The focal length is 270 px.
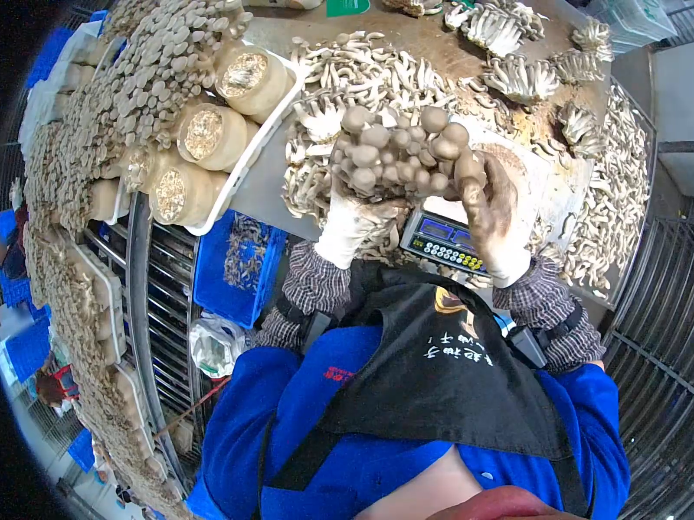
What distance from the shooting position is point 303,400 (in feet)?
0.722

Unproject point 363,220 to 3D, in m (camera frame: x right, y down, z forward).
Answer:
(0.020, -0.048, 0.323)

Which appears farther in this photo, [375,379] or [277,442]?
[375,379]

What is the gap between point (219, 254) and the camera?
146.2cm

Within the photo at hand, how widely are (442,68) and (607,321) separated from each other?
2301 millimetres

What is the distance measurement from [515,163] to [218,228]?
53.87 inches

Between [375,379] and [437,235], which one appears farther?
[437,235]

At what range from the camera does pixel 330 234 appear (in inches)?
14.14

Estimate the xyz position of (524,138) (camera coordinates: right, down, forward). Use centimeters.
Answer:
(43.3, -31.3, 50.5)

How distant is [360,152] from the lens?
0.232 m

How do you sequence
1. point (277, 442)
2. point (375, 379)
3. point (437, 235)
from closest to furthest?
point (277, 442)
point (375, 379)
point (437, 235)

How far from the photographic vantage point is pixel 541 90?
0.369 m

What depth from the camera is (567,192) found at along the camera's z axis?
20.40 inches

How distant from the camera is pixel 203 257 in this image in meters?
1.276

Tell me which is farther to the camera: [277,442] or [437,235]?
[437,235]

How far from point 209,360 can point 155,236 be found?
828 millimetres

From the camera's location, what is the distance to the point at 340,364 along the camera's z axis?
26.6 cm

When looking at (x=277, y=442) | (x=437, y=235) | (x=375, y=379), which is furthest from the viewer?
(x=437, y=235)

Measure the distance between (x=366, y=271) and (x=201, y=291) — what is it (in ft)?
3.800

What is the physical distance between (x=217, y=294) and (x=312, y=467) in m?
1.510

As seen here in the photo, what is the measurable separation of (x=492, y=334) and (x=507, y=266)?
11.5cm

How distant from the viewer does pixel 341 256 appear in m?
0.382

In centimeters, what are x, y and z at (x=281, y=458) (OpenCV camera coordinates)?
(-6.0, 15.7, 16.4)
